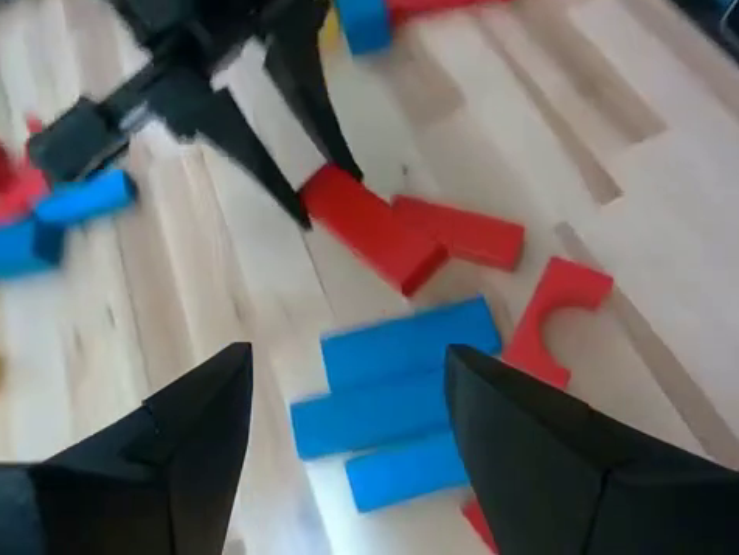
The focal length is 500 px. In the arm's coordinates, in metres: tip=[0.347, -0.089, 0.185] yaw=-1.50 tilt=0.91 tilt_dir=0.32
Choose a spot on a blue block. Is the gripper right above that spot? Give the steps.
Blue block: at (412, 470)
Spot straight below the gripper: (430, 474)
Offset right in the picture ≈ -0.008 m
Offset up in the picture ≈ 0.002 m
Picture right, in the arm's axes = (cos(yaw), sin(yaw)) = (cos(-1.50), sin(-1.50)) = (0.071, -0.997)
Picture up, in the arm's axes = (-sin(yaw), cos(yaw)) = (0.997, 0.071)
Move = offset right * picture right + offset up * picture up = -0.008 * (0.071, -0.997) + 0.002 * (0.997, 0.071) = (0.001, 0.008) m
New position = tip + move = (0.347, -0.089) + (0.001, 0.008) = (0.348, -0.081) m
Distance to move = sqrt(0.001^2 + 0.008^2) = 0.008 m
Lined up (within 0.02 m)? 0.008 < 0.02, so yes
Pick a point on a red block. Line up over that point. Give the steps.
Red block: at (404, 257)
Spot straight below the gripper: (430, 474)
Offset right in the picture ≈ 0.008 m, ignoring height (the point only appears left of the landing spot because of the viewpoint)
Offset up in the picture ≈ 0.067 m
Picture right, in the arm's axes = (cos(yaw), sin(yaw)) = (cos(-1.50), sin(-1.50)) = (0.071, -0.997)
Picture up, in the arm's axes = (-sin(yaw), cos(yaw)) = (0.997, 0.071)
Move = offset right * picture right + offset up * picture up = 0.008 * (0.071, -0.997) + 0.067 * (0.997, 0.071) = (0.067, -0.003) m
New position = tip + move = (0.347, -0.089) + (0.067, -0.003) = (0.414, -0.092) m
Distance to move = sqrt(0.067^2 + (-0.003)^2) = 0.067 m
Lined up already (within 0.02 m)? 0.067 >= 0.02, so no
